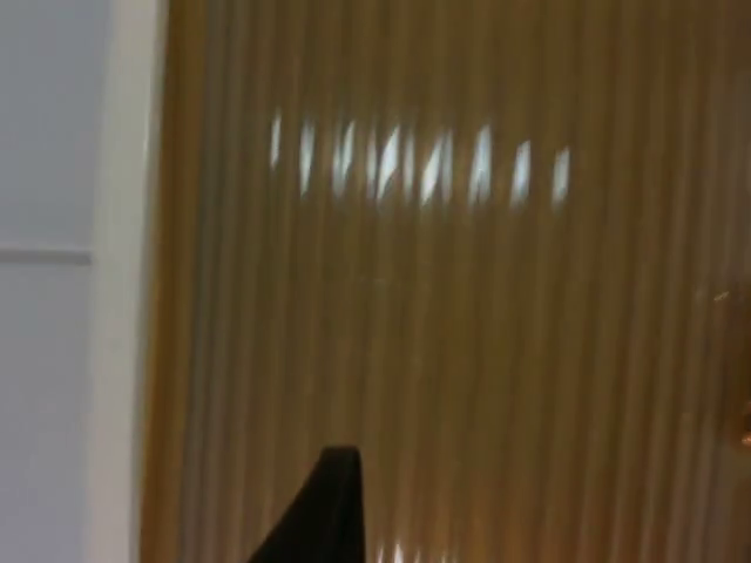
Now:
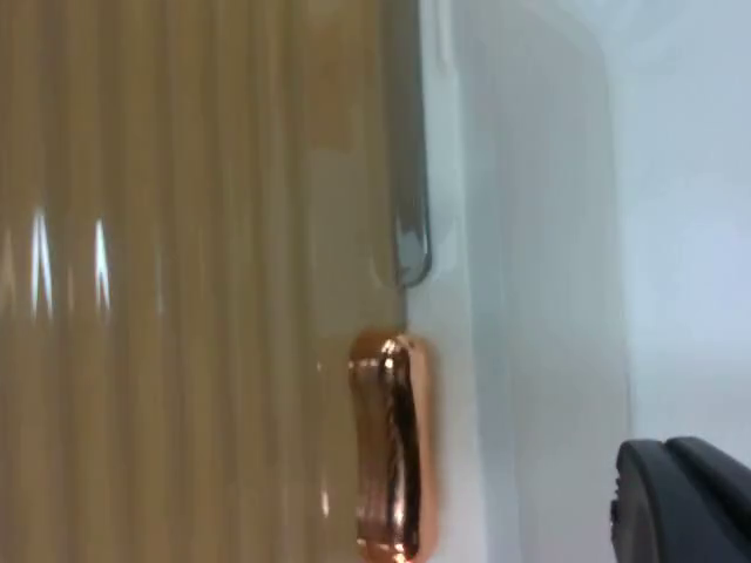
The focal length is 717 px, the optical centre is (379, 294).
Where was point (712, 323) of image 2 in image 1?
out of view
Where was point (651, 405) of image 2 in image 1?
out of view
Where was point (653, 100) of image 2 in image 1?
out of view
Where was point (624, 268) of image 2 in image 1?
out of view
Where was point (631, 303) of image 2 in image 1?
out of view
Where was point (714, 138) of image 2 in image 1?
out of view
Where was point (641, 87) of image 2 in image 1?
out of view
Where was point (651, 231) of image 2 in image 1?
out of view
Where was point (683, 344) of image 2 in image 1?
out of view
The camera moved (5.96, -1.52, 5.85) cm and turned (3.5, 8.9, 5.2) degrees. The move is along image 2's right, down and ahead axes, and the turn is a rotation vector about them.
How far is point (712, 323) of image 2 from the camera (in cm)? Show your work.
Match in image 1: out of view, so can't triangulate
Estimated depth ≈ 23.3 cm
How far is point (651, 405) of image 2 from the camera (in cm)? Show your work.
Match in image 1: out of view, so can't triangulate
Estimated depth ≈ 24.5 cm
